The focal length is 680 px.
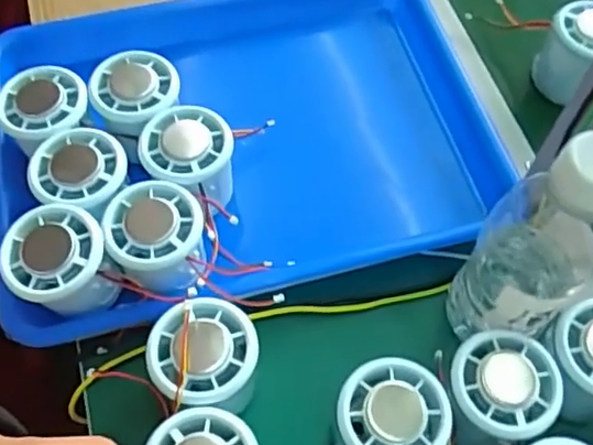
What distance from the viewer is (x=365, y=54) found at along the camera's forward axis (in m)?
0.568

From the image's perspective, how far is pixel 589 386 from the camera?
352 millimetres

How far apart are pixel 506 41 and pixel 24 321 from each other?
1.340ft

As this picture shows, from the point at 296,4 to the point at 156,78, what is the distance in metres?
0.152

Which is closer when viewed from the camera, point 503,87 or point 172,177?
point 172,177

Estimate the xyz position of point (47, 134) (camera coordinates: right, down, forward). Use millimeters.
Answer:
(-154, -54, 424)

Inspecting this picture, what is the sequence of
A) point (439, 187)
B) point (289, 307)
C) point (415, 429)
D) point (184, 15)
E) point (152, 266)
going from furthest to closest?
1. point (439, 187)
2. point (184, 15)
3. point (289, 307)
4. point (152, 266)
5. point (415, 429)

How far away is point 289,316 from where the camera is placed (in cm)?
42.2

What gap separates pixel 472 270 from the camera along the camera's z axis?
420 mm

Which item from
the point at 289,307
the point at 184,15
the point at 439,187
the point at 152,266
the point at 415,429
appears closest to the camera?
the point at 415,429

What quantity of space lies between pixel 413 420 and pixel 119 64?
0.293 m

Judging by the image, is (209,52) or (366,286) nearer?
(366,286)

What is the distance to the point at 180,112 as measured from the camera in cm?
42.6

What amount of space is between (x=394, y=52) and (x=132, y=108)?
0.792 ft

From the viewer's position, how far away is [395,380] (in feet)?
1.143

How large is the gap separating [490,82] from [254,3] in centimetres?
20.4

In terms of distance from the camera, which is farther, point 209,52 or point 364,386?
point 209,52

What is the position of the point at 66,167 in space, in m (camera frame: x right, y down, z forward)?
(-0.137, -0.032, 0.406)

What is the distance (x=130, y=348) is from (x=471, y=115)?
1.140 ft

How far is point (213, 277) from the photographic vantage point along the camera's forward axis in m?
0.402

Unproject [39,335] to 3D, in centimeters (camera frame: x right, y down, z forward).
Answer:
(-14.7, 6.4, 39.0)

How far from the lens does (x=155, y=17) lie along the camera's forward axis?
519mm

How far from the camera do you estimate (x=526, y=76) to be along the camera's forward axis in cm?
54.0
